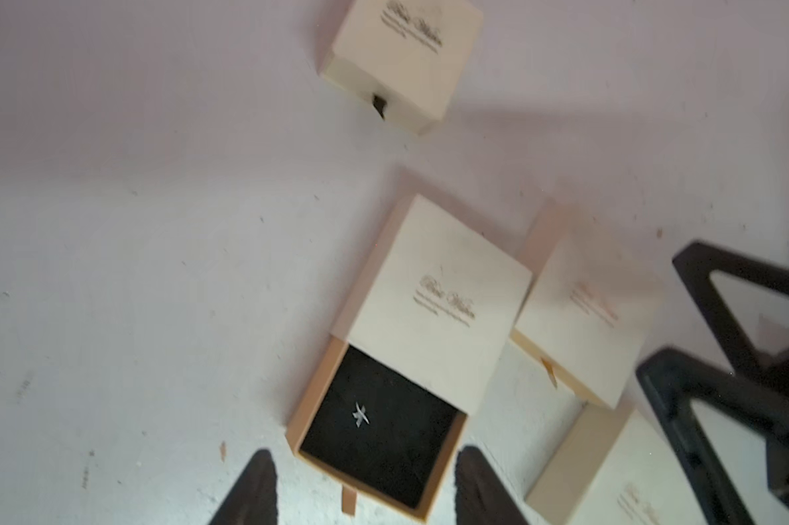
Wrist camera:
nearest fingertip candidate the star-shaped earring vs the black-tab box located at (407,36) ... star-shaped earring
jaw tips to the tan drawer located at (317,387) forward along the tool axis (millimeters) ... 123
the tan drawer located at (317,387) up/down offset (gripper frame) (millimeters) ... down 100
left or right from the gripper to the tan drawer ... left
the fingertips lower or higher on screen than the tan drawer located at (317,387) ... lower
